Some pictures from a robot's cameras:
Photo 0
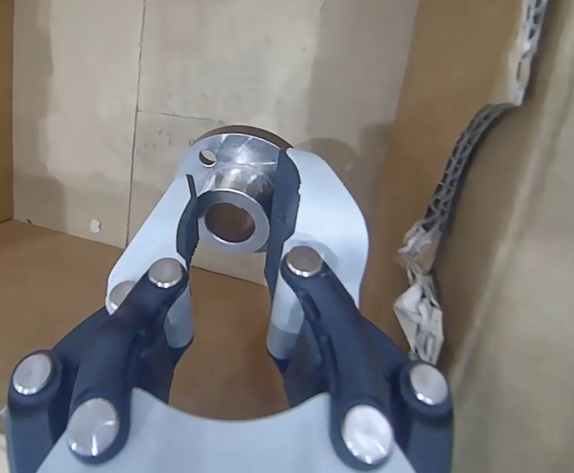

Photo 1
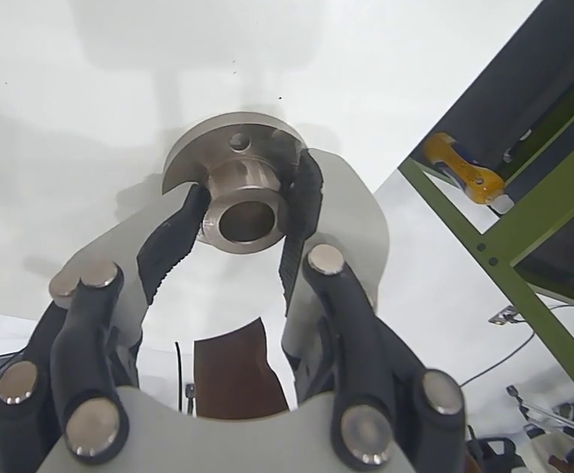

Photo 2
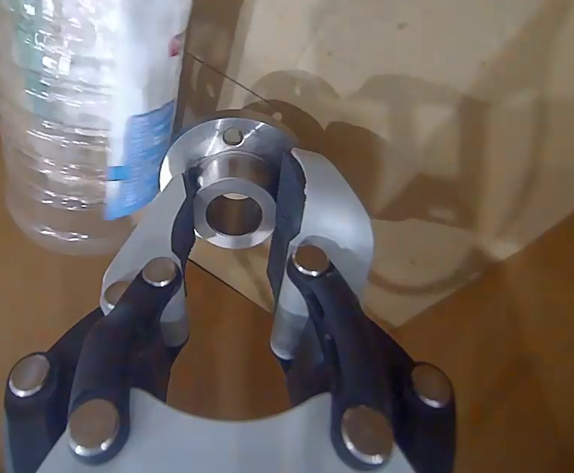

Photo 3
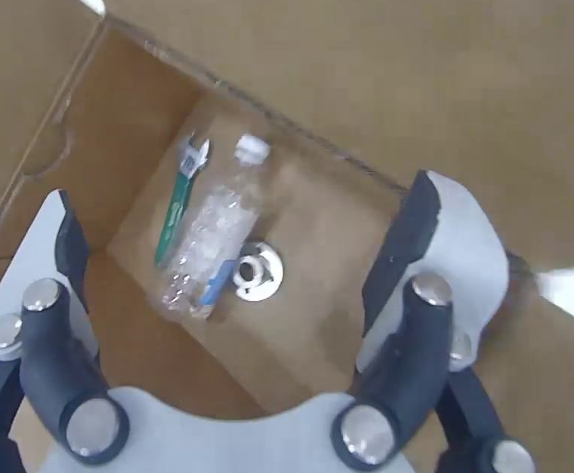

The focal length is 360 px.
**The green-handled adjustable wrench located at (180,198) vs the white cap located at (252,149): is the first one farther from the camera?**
yes

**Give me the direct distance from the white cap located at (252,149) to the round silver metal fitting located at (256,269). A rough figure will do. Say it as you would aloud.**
one hundred thirteen millimetres

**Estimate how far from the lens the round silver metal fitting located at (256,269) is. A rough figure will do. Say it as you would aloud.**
three hundred forty-nine millimetres

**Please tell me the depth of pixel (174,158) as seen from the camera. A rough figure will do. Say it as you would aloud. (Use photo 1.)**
one hundred thirteen millimetres

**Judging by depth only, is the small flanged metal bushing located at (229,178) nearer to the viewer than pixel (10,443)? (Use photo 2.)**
no

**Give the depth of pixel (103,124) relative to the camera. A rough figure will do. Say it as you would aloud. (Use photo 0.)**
two hundred forty-nine millimetres

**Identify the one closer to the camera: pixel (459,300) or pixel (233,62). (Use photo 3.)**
pixel (459,300)

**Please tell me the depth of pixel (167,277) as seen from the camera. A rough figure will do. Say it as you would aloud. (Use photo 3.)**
three hundred seventy-three millimetres

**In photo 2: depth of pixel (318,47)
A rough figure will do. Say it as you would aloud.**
one hundred twenty-one millimetres

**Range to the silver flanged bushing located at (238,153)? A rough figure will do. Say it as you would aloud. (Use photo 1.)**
one hundred fifteen millimetres

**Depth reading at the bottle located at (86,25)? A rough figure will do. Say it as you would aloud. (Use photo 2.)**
eighty-seven millimetres

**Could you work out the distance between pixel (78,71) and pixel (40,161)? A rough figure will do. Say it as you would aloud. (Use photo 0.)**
eighty-four millimetres

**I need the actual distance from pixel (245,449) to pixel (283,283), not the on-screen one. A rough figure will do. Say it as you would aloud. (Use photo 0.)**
thirty-seven millimetres

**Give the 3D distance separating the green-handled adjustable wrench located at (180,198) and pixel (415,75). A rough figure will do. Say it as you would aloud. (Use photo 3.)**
three hundred eleven millimetres

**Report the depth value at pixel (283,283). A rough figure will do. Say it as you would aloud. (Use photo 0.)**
ninety-one millimetres

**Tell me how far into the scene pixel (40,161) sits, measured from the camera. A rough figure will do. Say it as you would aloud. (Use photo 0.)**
two hundred sixty-seven millimetres

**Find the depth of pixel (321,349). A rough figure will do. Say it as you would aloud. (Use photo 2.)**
seventy-eight millimetres

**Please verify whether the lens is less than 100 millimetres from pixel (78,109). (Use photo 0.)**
no

